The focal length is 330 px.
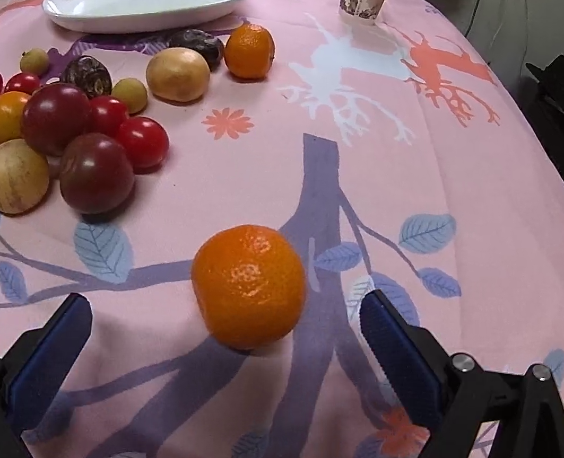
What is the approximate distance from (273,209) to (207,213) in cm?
3.4

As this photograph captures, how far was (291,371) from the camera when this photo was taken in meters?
0.13

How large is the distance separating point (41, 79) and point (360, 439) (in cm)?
32.8

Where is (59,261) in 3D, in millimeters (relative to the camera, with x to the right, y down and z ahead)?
(-104, 17, 128)

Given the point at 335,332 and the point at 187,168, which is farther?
the point at 187,168

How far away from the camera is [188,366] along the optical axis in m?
0.12

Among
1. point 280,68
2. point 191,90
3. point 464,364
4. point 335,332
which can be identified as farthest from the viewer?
point 280,68

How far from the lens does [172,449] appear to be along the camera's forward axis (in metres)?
0.10

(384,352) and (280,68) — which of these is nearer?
(384,352)

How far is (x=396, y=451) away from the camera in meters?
0.11

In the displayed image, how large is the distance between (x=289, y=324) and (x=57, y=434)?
0.10 meters

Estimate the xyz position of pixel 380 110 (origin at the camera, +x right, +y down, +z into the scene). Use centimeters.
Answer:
(8.1, -9.1, 23.9)

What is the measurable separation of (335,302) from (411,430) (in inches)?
2.90

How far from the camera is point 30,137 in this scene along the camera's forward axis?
0.12 m

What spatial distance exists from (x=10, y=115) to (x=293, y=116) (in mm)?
182

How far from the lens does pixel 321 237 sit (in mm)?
168

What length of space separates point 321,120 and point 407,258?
0.370 ft

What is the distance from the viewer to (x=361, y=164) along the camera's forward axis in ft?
0.67

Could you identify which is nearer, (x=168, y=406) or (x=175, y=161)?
(x=168, y=406)

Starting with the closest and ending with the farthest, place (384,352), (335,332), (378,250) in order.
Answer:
1. (384,352)
2. (335,332)
3. (378,250)

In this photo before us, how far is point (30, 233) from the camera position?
0.427 ft

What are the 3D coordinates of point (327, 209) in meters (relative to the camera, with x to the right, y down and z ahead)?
(0.025, -0.011, 0.178)

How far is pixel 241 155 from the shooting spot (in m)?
0.19
